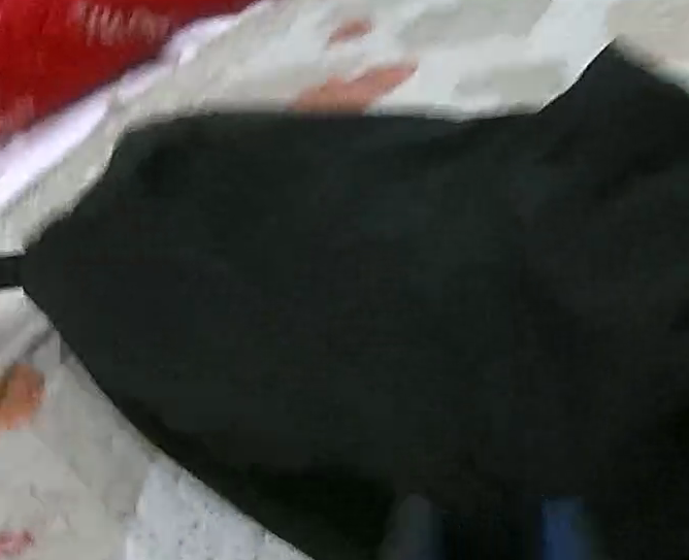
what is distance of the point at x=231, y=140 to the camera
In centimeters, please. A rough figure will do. It's 31 centimeters away.
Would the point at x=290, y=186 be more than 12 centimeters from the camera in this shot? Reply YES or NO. YES.
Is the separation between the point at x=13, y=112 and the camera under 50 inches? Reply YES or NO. YES.
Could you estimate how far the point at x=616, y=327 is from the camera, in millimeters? It's 151 millimeters away.
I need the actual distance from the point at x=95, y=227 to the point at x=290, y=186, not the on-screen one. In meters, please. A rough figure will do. 0.10 meters
